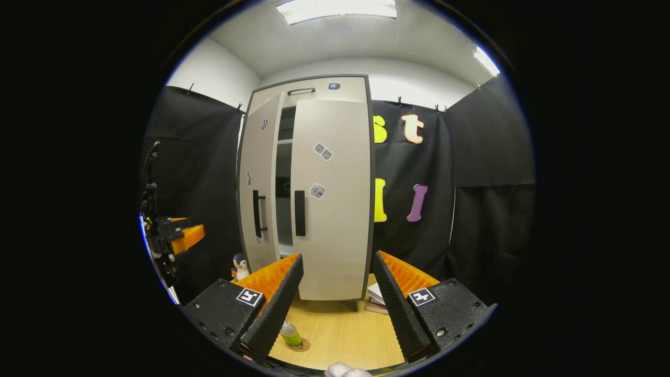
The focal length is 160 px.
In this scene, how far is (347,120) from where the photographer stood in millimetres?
423

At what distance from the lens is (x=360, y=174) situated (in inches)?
17.68

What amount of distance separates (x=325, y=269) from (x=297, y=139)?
0.452m

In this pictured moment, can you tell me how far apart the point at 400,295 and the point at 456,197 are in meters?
1.232

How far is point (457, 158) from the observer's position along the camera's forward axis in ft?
2.847

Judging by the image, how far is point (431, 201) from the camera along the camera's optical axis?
98.0cm

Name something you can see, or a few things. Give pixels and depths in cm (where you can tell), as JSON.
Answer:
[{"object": "round coaster", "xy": [302, 344]}, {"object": "tall grey cabinet", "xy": [335, 86], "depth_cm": 41.2}, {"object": "toy penguin", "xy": [239, 266], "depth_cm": 58.2}, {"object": "wooden table", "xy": [340, 330]}]

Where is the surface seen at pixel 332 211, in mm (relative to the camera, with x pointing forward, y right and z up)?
(442, -8, -32)

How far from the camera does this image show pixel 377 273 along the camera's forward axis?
13.2cm

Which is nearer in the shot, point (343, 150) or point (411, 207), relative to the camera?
point (343, 150)

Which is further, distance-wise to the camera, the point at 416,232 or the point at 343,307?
the point at 416,232

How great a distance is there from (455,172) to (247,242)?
1392mm

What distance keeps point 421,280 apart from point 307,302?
73.2 centimetres

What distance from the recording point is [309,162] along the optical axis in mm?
419

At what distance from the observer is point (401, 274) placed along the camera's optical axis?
10.1 centimetres

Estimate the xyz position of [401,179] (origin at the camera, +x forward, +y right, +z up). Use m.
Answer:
(0.984, 0.442, 0.161)

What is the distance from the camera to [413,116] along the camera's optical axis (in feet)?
3.017

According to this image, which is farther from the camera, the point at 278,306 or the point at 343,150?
the point at 343,150
